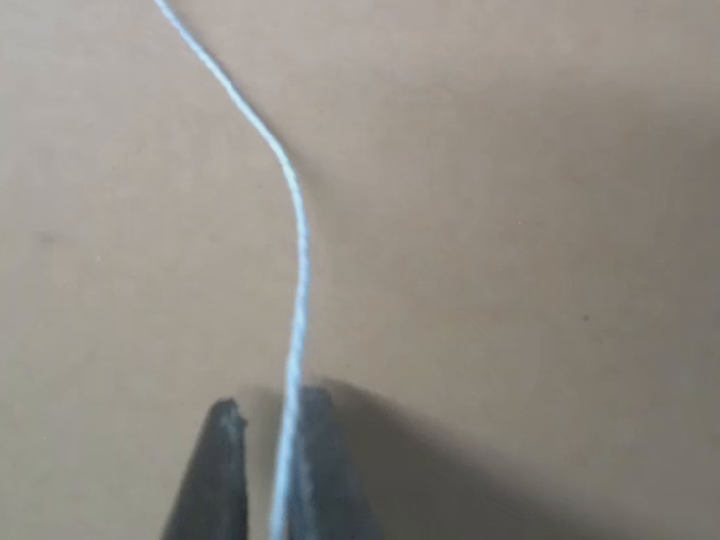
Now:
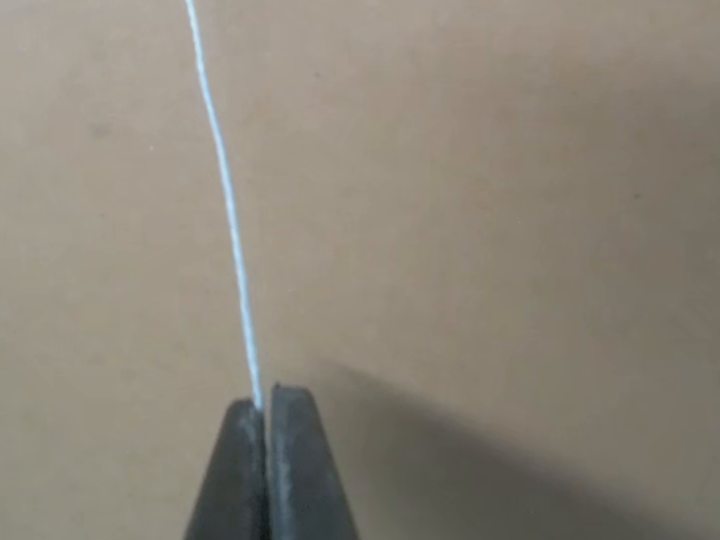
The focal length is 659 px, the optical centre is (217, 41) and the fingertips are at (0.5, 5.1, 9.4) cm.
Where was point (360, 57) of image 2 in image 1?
[309, 162]
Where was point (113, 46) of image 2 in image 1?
[60, 154]
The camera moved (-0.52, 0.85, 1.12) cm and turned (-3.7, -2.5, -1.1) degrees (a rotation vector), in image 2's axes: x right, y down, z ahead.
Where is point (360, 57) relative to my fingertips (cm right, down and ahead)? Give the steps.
In image 1: (309, 162)
Lens distortion: small, but non-square pixels can throw off triangulation
Depth ~ 9.1 cm
Right of the camera = (x - centre x) * depth / focal length = (360 - 217) * 9.1 / 659 = 2.0 cm
Down from the camera = (y - centre y) * depth / focal length = (57 - 41) * 9.1 / 659 = 0.2 cm
From the fingertips = (right, down, depth) - fingertips = (2.0, 0.2, 9.1) - (0.5, 5.1, 9.4) = (1.5, -4.9, -0.3) cm
Between the fingers? no
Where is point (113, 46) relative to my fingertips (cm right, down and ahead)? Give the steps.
In image 1: (60, 154)
Lens distortion: small, but non-square pixels can throw off triangulation
Depth ~ 10.3 cm
Right of the camera = (x - centre x) * depth / focal length = (113 - 217) * 10.3 / 659 = -1.6 cm
Down from the camera = (y - centre y) * depth / focal length = (46 - 41) * 10.3 / 659 = 0.1 cm
From the fingertips = (right, down, depth) - fingertips = (-1.6, 0.1, 10.3) - (0.5, 5.1, 9.4) = (-2.1, -5.0, 0.9) cm
Between the fingers? no
